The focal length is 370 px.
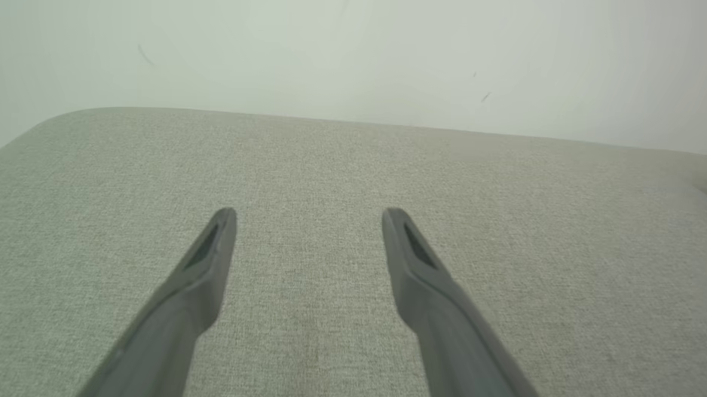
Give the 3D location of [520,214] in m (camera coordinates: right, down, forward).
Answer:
(0.134, 0.012, 0.318)

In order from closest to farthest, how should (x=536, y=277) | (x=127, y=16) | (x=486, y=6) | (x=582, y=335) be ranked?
1. (x=582, y=335)
2. (x=536, y=277)
3. (x=127, y=16)
4. (x=486, y=6)

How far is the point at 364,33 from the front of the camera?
1.833 ft

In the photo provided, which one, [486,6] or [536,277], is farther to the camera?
[486,6]

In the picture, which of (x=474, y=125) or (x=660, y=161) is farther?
(x=474, y=125)

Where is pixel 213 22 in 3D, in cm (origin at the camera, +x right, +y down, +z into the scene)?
(-20.9, -26.5, 51.6)

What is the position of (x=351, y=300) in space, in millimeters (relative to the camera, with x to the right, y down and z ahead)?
(-2, 60, 224)

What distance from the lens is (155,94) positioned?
56.2 cm

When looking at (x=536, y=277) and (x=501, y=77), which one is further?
(x=501, y=77)

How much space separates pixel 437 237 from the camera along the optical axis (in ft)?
0.91

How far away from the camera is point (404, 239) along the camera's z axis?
9.0cm

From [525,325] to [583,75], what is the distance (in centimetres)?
58.2

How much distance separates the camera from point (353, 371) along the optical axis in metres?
0.19

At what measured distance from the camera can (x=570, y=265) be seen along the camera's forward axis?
28.0cm

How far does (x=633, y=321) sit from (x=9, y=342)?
0.36 meters

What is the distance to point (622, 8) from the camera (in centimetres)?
59.6

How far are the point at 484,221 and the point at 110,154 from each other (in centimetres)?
33.1

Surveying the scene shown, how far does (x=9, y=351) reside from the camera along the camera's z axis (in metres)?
0.17

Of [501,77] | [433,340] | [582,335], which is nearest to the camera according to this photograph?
[433,340]

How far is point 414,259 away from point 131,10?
603 mm

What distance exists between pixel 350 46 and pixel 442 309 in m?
0.56

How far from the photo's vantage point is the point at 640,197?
0.38 metres

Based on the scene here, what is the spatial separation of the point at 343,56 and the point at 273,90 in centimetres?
12.5
